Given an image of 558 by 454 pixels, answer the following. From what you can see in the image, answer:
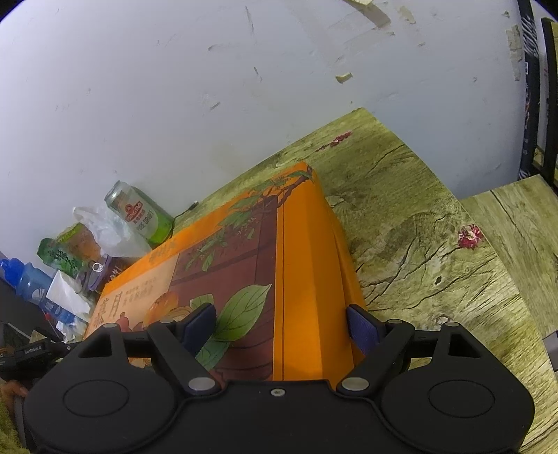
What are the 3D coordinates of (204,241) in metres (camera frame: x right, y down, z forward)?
(-0.061, -0.003, 0.207)

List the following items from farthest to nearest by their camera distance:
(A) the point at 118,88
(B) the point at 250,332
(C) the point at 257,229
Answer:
(A) the point at 118,88, (C) the point at 257,229, (B) the point at 250,332

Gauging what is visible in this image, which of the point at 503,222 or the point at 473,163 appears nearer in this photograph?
the point at 503,222

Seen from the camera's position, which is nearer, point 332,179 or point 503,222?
point 332,179

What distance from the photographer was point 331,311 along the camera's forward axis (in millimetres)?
120

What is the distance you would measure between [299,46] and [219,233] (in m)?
0.347

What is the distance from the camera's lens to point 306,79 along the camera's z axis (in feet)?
1.237

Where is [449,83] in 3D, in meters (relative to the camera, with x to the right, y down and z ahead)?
(0.339, -0.324, 0.364)

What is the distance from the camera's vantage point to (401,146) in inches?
11.92

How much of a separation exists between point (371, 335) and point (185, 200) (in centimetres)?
51.7

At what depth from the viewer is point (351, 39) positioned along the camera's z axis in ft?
1.057

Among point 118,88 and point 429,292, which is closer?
point 429,292

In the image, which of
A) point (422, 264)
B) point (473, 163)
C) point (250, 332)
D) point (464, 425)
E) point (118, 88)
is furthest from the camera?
point (473, 163)

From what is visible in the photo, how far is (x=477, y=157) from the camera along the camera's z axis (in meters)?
0.488

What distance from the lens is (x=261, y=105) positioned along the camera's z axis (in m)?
0.406

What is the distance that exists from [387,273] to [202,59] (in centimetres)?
41.5

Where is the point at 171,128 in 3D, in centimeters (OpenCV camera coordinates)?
(-20.0, -21.6, 41.6)

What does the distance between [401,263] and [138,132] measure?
0.481m

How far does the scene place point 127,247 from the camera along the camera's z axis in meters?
0.490

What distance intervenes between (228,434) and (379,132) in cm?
39.9

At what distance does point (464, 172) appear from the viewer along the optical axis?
20.51 inches

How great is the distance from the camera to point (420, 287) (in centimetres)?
19.5

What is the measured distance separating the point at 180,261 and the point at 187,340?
4.88 inches
